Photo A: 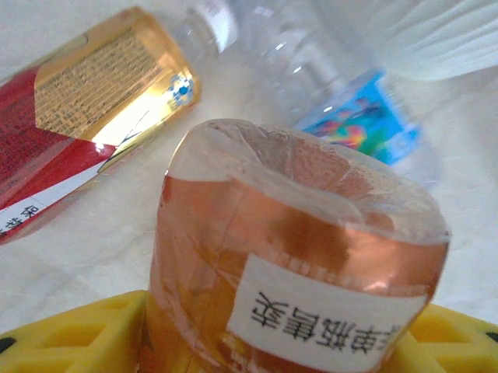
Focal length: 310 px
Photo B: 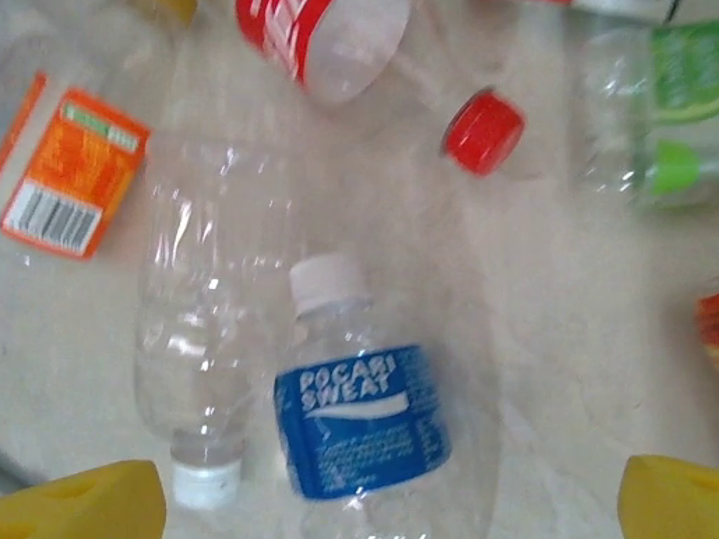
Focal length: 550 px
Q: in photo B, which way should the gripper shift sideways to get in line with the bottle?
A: right
